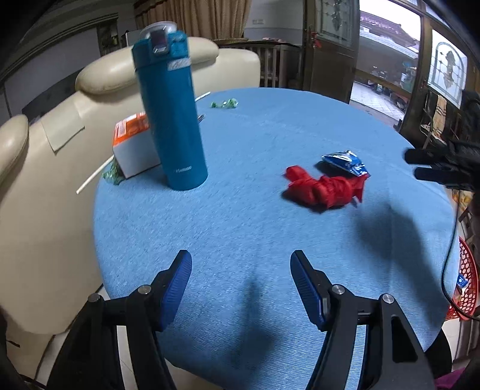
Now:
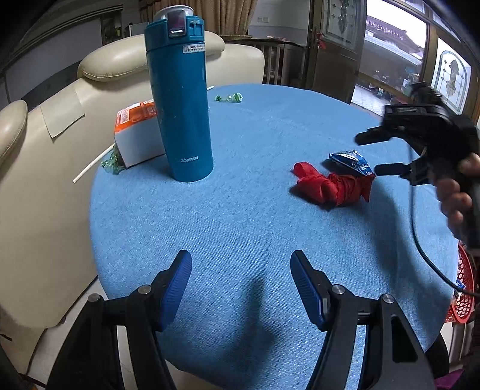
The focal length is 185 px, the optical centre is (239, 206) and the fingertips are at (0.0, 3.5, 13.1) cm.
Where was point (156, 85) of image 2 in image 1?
[146, 100]
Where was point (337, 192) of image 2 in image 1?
[327, 195]
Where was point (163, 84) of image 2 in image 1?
[153, 99]
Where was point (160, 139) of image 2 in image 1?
[154, 150]
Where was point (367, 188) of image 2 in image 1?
[361, 189]
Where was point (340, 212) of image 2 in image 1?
[331, 214]
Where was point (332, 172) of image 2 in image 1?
[323, 175]
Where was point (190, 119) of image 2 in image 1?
[181, 131]
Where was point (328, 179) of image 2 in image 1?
[319, 182]
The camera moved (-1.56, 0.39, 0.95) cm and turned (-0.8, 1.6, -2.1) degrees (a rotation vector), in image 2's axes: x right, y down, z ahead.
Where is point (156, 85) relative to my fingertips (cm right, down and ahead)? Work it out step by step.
Same point in image 1: (146, 100)
Lens distortion: too large to triangulate
Depth by eye: about 14.7 cm
Right of the camera: about -8.6 cm
Down from the camera: about -12.5 cm
From the fingertips = (right, down, depth) - fingertips = (-8.6, -12.5, 14.7) - (0.0, 3.5, 13.1) = (-8.6, -16.0, 1.6) cm
If I closed now, would that point be between the fingertips? no
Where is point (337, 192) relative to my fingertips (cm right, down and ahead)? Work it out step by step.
Same point in image 1: (327, 195)
Lens distortion: too large to triangulate
Depth by eye: about 20.0 cm
Right of the camera: about 11.8 cm
Down from the camera: about -1.6 cm
From the fingertips = (right, down, depth) - fingertips = (11.8, -1.6, 20.0) - (0.0, 3.5, 13.1) = (11.8, -5.1, 6.9) cm
If I closed now, would that point be between the fingertips? no
